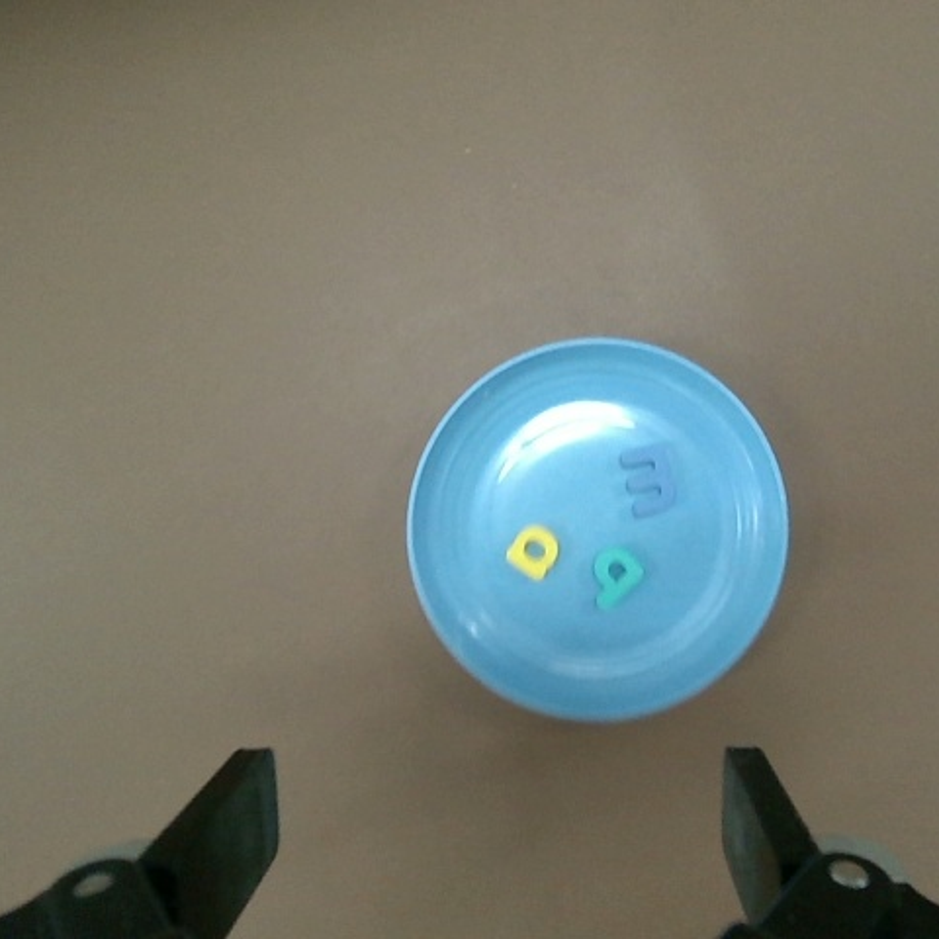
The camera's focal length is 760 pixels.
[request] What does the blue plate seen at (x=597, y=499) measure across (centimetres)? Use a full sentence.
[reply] The blue plate seen at (x=597, y=499) is roughly 19.8 centimetres across.
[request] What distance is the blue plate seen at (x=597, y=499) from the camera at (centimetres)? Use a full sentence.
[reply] The blue plate seen at (x=597, y=499) sits 41.0 centimetres from the camera.
